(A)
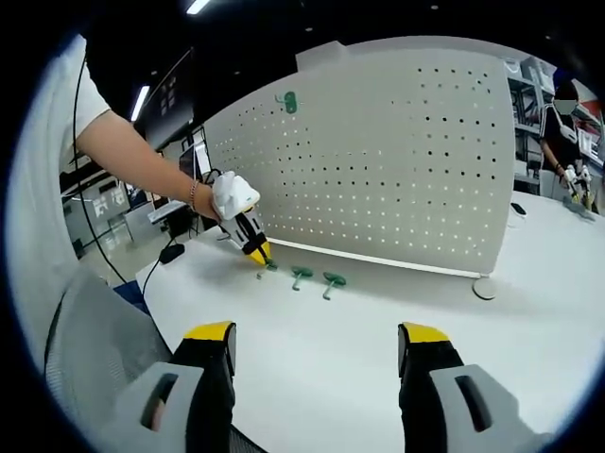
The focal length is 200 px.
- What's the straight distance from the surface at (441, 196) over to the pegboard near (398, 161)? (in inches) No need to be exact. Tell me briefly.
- approx 3 in
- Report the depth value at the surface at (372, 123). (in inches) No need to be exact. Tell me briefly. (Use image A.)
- 10 in or so.
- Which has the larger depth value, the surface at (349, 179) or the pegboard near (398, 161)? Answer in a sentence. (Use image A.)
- The surface at (349, 179) sits farther back.
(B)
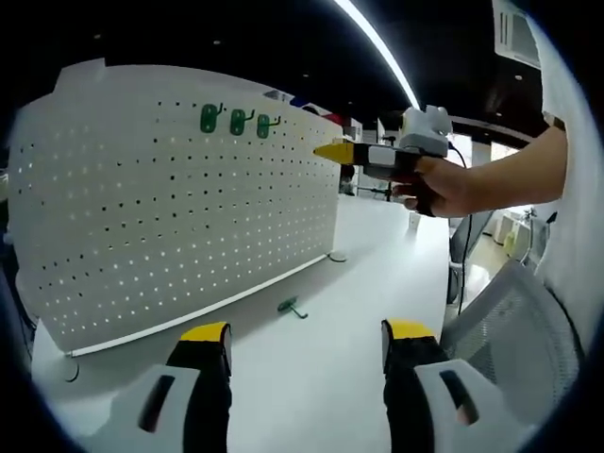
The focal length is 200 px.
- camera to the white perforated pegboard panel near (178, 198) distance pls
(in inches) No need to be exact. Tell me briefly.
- Roughly 9 in from the viewpoint.
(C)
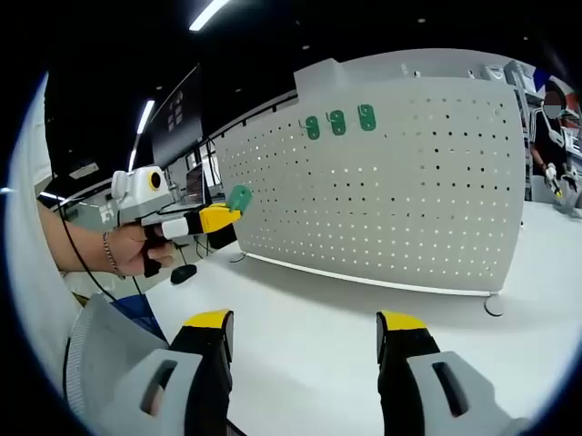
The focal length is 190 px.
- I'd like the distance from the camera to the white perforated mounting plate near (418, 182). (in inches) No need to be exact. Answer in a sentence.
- I'd estimate 10 in.
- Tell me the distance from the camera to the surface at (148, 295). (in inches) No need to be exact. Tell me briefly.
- 17 in.
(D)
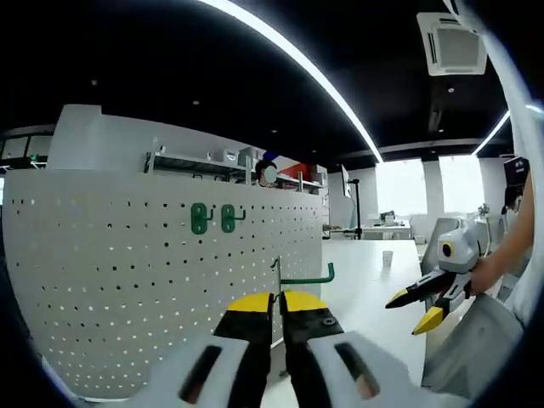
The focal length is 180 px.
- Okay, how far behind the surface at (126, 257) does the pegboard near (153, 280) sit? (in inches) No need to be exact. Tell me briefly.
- Just about 1 in.
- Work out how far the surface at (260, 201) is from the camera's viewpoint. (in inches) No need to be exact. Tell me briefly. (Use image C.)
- Roughly 19 in from the viewpoint.
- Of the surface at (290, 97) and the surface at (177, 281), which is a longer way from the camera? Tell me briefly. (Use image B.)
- The surface at (290, 97).
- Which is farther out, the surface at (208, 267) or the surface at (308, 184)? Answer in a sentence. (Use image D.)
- The farther one is the surface at (308, 184).
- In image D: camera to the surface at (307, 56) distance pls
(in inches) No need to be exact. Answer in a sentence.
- Its depth is about 51 in.
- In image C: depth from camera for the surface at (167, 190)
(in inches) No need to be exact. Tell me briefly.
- Maybe 9 in.
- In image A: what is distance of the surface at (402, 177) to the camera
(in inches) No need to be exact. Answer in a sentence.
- The camera is 11 in from the surface at (402, 177).
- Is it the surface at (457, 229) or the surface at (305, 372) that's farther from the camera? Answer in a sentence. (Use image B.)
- The surface at (457, 229) is the more distant one.
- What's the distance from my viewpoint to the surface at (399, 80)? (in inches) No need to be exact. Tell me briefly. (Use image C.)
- Around 8 in.
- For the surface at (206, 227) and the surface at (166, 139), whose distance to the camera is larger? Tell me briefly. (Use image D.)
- The surface at (166, 139), by depth.
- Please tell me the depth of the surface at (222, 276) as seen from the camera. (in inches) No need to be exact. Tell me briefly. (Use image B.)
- About 13 in from the camera.
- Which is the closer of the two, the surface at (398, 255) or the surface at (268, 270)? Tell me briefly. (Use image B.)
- Looks like the surface at (268, 270).
